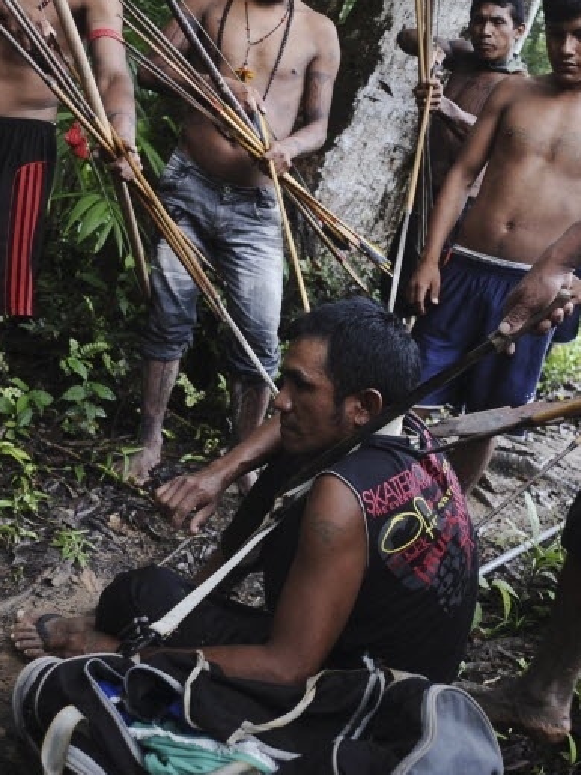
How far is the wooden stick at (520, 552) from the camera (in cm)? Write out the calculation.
Opposite edges: (478, 574), (563, 525)
Actual size ≈ 34.0 cm
Size in the image = √((563 - 478)² + (574 - 525)²) = 98 px
Focal length ≈ 1080 px
Depth = focal length × actual size / size in the image = 1080 × 34.0 / 98 = 374.7 cm
